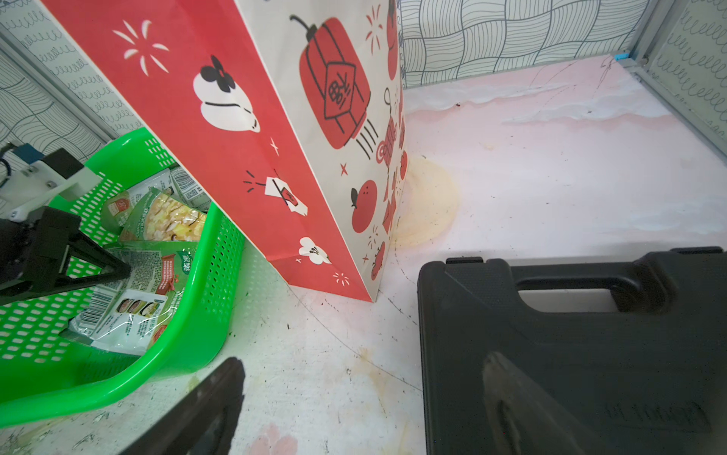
> After going 0.069 m forward, am I still short of the black case at <551, 354>?
no
> Where's the black case at <551, 354> relative to the claw, left or right?
right
